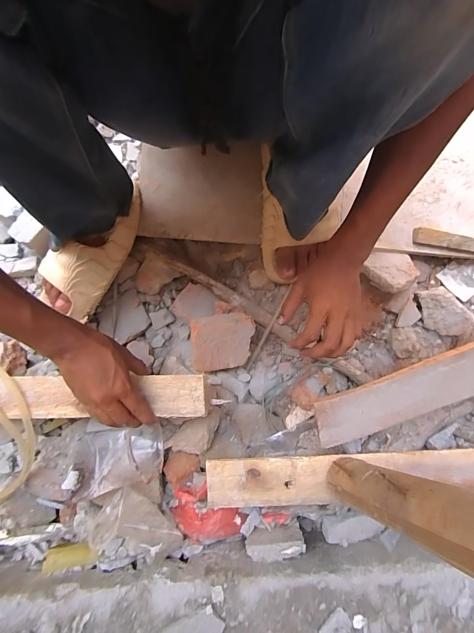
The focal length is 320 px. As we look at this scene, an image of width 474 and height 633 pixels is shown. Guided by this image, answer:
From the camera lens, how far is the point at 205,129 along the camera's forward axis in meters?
0.398

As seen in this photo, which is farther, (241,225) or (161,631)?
(241,225)

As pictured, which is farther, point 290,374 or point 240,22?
point 290,374

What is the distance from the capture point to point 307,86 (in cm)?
23.4

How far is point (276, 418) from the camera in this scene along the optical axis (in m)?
0.526

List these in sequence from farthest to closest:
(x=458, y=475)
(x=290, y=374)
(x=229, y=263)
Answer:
(x=229, y=263)
(x=290, y=374)
(x=458, y=475)

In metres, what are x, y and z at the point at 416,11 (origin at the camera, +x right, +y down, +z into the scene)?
(0.083, -0.142, 0.147)

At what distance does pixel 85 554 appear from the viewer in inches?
17.55

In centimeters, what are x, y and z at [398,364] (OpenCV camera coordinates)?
(27.4, 8.2, 54.1)

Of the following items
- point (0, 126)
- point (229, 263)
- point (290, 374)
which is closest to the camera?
point (0, 126)

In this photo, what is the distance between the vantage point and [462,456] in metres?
0.420

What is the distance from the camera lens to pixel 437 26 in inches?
5.91

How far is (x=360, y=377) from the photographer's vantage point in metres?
0.527

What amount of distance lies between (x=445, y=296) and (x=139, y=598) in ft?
2.025

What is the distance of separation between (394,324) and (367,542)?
1.107 ft

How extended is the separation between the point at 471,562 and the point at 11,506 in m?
0.565

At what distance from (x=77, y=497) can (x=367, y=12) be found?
0.584 metres

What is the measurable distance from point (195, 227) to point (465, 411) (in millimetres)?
525

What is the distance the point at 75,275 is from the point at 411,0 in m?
0.475

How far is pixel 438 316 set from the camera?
541mm

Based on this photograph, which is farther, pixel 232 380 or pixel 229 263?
pixel 229 263

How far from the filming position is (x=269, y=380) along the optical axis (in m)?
0.527

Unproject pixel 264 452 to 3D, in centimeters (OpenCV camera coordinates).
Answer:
(4.3, 21.4, 49.9)
